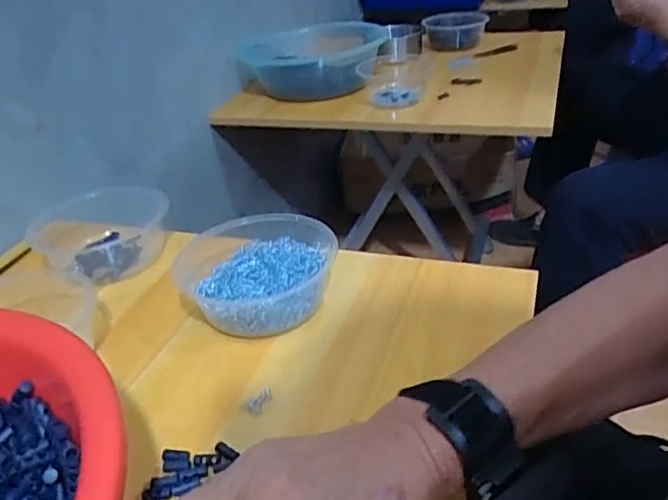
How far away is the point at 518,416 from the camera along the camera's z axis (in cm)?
30.4

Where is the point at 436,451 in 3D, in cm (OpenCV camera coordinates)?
(5.2, 10.2, 28.6)

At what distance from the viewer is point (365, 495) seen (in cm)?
26.2

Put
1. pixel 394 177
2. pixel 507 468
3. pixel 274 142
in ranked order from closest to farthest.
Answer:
pixel 507 468 → pixel 394 177 → pixel 274 142

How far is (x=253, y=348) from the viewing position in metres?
0.492

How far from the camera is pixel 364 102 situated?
1.029 metres

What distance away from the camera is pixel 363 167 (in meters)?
1.487

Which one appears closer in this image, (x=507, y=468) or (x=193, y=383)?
(x=507, y=468)

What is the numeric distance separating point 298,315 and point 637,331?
26.6 centimetres

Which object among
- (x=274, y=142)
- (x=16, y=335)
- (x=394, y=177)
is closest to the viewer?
(x=16, y=335)

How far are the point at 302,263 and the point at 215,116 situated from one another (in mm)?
627

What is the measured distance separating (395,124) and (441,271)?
0.473 metres

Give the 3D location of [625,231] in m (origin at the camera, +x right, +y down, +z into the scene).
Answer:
(0.428, -0.028, 0.834)

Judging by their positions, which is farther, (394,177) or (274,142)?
(274,142)

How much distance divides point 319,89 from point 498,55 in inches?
16.06

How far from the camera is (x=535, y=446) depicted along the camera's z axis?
0.315m

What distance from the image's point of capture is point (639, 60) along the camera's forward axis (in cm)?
145.7

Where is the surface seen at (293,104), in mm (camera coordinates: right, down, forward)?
(-76, -272, 1060)

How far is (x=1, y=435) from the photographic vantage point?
342mm

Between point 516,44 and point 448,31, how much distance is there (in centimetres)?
14.6

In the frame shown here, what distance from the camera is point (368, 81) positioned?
39.97 inches

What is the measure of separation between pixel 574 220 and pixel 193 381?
0.611 metres

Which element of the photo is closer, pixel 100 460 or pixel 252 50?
pixel 100 460
